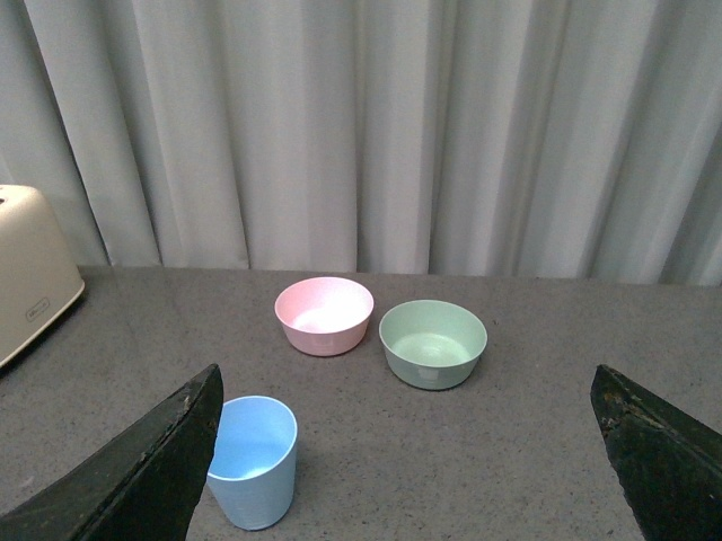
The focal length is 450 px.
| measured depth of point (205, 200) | 64.5 cm |
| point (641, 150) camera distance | 62.3 cm |
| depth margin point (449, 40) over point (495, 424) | 11.8 cm |
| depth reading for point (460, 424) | 44.0 cm |
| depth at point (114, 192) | 63.5 cm |
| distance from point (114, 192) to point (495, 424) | 58.5 cm |
